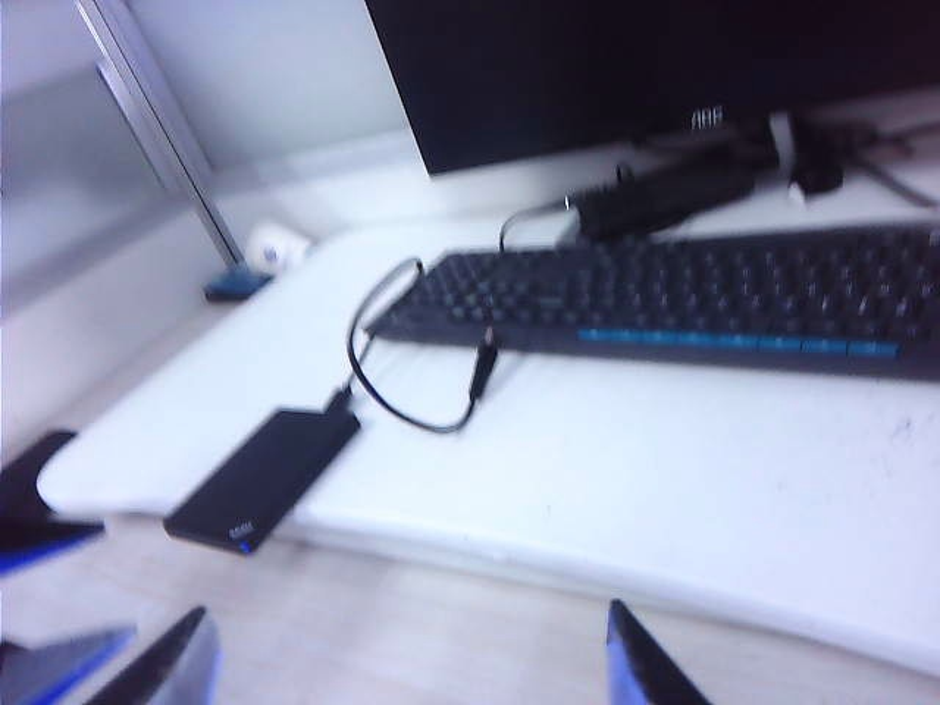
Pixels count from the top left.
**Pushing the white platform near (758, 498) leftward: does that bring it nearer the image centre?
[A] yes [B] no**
[A]

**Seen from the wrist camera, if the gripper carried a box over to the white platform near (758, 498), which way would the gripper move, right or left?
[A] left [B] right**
[B]

